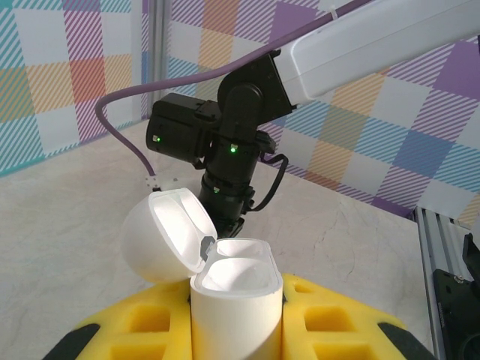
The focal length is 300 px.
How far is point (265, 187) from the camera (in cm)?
62.8
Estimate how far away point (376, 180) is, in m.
0.69
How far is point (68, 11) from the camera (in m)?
0.54
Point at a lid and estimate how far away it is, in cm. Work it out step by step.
Pixel: (167, 234)
Edges: (142, 201), (192, 275)
Apparent size = √((192 - 142)² + (275 - 201)²) = 89 px
Real size ≈ 1.9 cm
Distance from the camera = focal length · real size / apparent size = 300 · 1.9 / 89 = 6.4 cm
